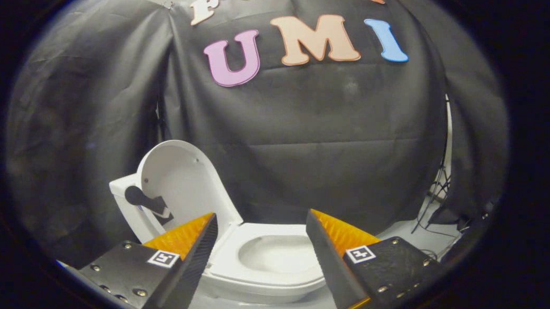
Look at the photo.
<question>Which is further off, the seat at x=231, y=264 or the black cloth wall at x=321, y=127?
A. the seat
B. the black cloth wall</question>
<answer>B</answer>
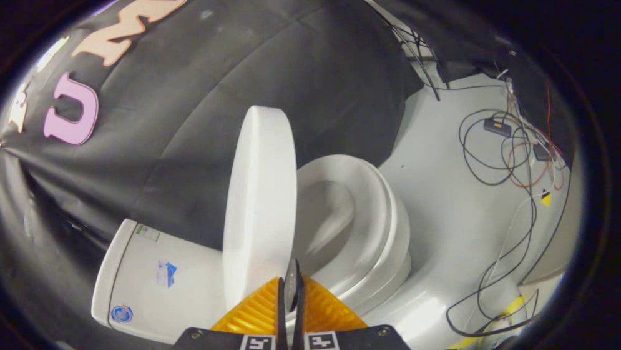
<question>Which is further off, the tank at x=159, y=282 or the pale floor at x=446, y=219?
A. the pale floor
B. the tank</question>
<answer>A</answer>
